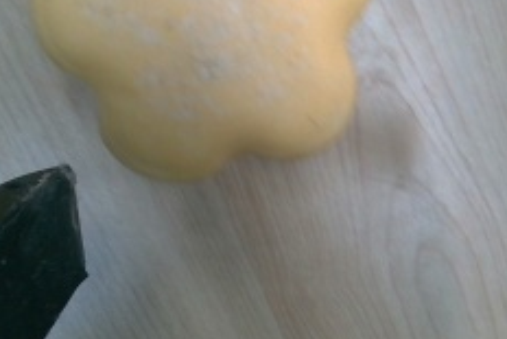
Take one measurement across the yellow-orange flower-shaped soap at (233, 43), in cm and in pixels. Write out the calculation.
Real span ~ 5.9 cm
Edge pixels: (42, 43), (346, 43)
Span in pixels = 346 - 42 = 304 px
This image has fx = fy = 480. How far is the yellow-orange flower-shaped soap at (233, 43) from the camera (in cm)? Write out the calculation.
Distance from the camera = focal length * real span / span in pixels = 480 * 5.9 / 304 = 9.3 cm
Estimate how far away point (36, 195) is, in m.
0.073
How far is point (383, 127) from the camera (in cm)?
12.4
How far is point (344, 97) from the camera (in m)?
0.096
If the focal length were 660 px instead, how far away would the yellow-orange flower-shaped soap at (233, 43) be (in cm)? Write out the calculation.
Distance from the camera = focal length * real span / span in pixels = 660 * 5.9 / 304 = 12.8 cm
